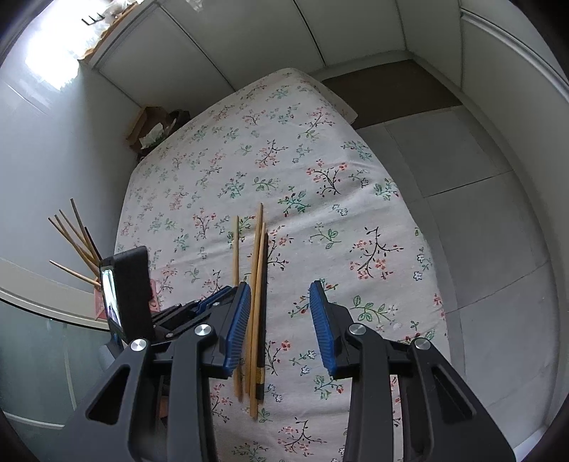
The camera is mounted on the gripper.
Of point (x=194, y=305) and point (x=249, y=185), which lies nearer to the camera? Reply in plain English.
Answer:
Point (x=194, y=305) is closer.
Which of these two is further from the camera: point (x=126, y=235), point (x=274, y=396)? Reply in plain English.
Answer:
Point (x=126, y=235) lies farther out.
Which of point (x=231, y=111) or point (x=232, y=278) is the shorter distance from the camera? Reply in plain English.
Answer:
Point (x=232, y=278), it seems.
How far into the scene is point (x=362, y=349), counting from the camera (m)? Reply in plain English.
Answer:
0.062 metres from the camera.
